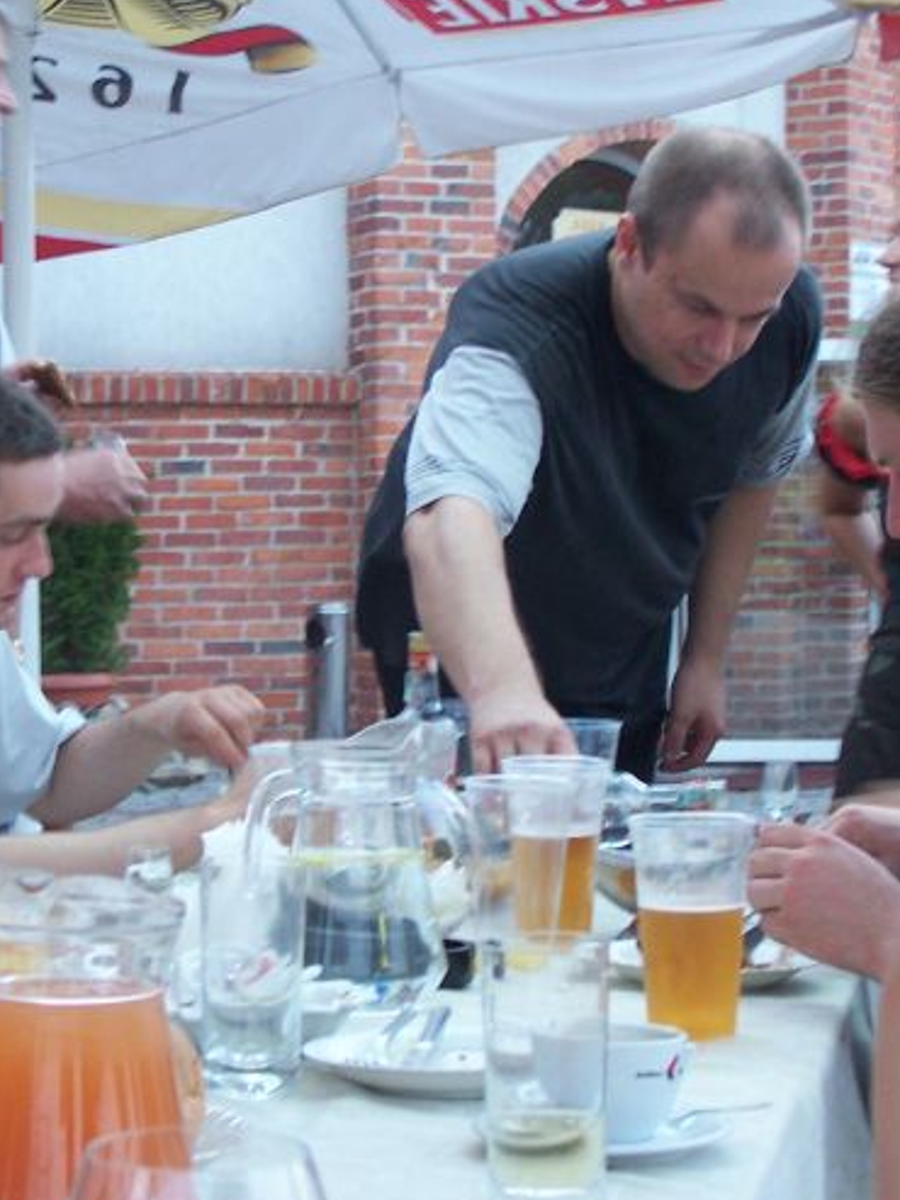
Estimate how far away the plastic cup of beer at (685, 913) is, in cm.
225.4
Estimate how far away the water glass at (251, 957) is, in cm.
206.2
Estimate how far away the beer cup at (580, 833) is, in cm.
261.7
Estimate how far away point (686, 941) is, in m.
2.21
